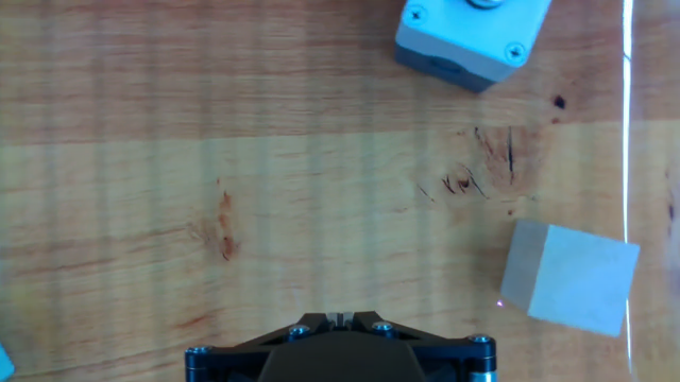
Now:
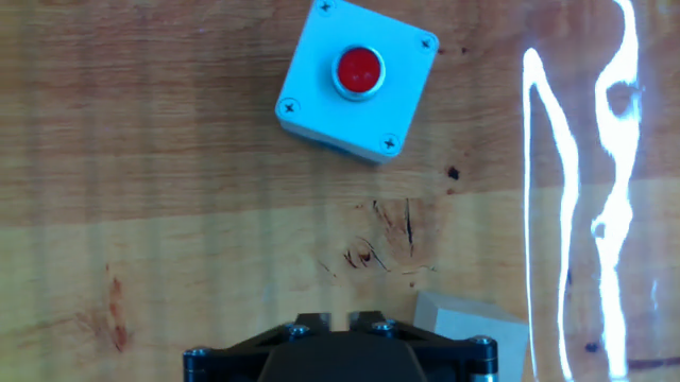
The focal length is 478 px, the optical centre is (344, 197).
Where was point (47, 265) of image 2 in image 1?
[162, 177]
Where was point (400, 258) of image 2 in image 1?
[499, 186]
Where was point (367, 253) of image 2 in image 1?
[466, 179]
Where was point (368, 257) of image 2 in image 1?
[466, 183]
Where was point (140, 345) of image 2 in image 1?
[246, 256]
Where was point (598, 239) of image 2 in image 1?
out of view
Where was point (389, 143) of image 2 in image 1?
[515, 53]
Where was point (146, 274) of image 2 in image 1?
[253, 189]
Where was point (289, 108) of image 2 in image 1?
[416, 16]
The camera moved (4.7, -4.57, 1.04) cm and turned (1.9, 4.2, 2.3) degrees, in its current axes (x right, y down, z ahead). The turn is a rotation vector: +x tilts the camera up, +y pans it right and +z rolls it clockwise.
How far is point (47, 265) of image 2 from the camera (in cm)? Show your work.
Same point in image 1: (162, 177)
Lens distortion: small
With the camera's turn undone = (162, 177) rotated by (-1.9, -4.2, -2.3) degrees = (120, 201)
Shift in x = 120 - 47 = 73 px
Pixels from centre = 120 - 344 = -224 px
Depth = (focal length * move right - pixels from centre * move ahead) / shift = (478 * 4.7 - (-224) * 1.04) / 73 = (2246.6 - (-232.96)) / 73 = 2479.56 / 73 = 34.0 cm
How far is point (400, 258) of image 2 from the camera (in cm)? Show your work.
Same point in image 1: (499, 186)
Lens distortion: small
With the camera's turn undone = (499, 186) rotated by (-1.9, -4.2, -2.3) degrees = (461, 197)
Shift in x = 461 - 400 = 61 px
Pixels from centre = 461 - 344 = 117 px
Depth = (focal length * move right - pixels from centre * move ahead) / shift = (478 * 4.7 - 117 * 1.04) / 61 = (2246.6 - 121.68) / 61 = 2124.92 / 61 = 34.8 cm
